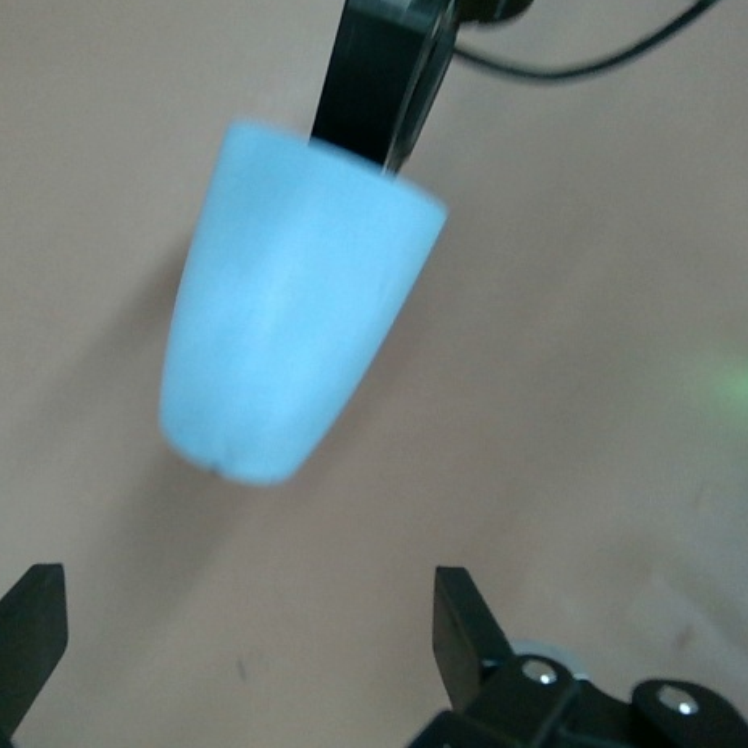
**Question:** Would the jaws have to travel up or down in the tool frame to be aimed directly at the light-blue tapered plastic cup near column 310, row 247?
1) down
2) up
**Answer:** 2)

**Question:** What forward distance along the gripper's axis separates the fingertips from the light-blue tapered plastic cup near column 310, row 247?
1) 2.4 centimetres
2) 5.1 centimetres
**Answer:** 1)

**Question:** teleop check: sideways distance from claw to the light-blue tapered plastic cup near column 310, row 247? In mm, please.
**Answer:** 16 millimetres to the right

